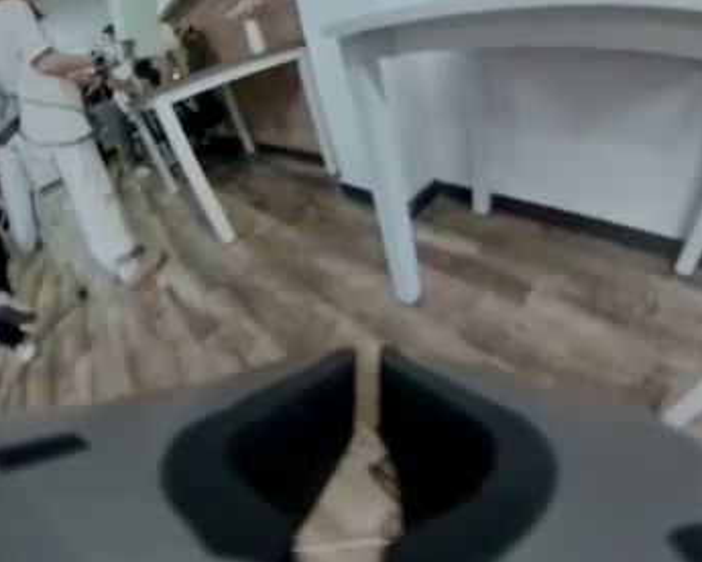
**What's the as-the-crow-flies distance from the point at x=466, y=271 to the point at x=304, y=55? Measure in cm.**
126.3 centimeters

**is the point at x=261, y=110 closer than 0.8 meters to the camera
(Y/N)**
N

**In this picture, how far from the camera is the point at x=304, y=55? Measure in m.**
1.221 meters

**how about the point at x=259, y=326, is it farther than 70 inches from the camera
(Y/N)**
N

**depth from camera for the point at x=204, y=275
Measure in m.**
1.310 meters

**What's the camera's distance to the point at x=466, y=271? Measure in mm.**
973 millimeters

